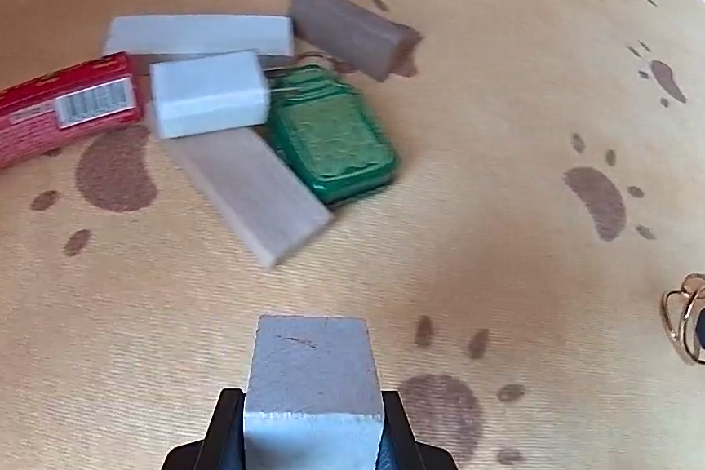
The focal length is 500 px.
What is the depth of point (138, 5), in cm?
23.7
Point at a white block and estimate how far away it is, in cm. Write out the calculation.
Pixel: (312, 414)
Endpoints: (243, 423), (382, 428)
Apparent size = sqrt((382 - 243)^2 + (428 - 423)^2) = 139 px
Real size: about 3.0 cm
Depth = focal length * real size / apparent size = 500 * 3.0 / 139 = 10.8 cm
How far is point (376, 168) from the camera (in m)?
0.198
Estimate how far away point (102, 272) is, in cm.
18.5
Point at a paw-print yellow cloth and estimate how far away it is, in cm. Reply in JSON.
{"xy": [8, 344], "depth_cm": 16.9}
